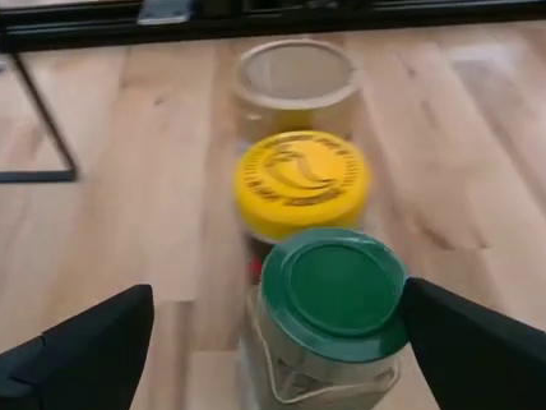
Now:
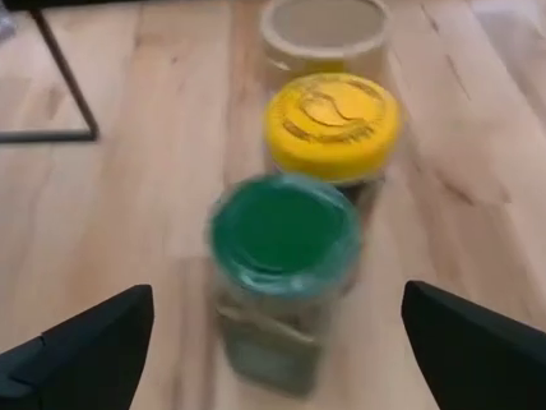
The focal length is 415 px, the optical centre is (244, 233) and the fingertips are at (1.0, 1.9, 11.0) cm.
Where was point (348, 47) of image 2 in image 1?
[317, 98]
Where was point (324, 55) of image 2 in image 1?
[294, 106]
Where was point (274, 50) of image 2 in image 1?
[243, 101]
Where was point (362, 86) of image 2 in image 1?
[331, 143]
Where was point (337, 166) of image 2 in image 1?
[307, 227]
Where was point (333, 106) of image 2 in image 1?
[303, 165]
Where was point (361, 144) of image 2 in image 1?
[331, 205]
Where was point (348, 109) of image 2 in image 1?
[318, 168]
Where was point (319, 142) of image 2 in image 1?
[289, 204]
